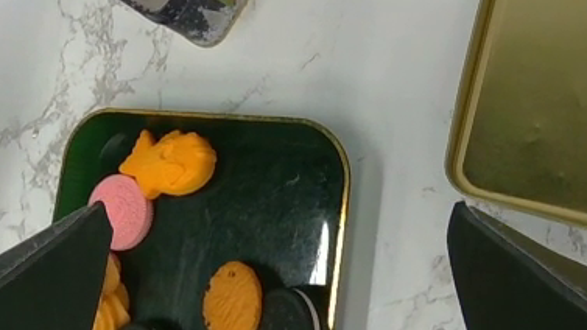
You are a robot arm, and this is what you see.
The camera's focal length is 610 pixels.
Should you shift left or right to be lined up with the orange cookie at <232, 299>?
Left.
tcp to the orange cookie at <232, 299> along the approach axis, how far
2.2 inches.
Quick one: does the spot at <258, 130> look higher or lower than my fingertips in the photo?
Higher.
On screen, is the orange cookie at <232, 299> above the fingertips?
No.
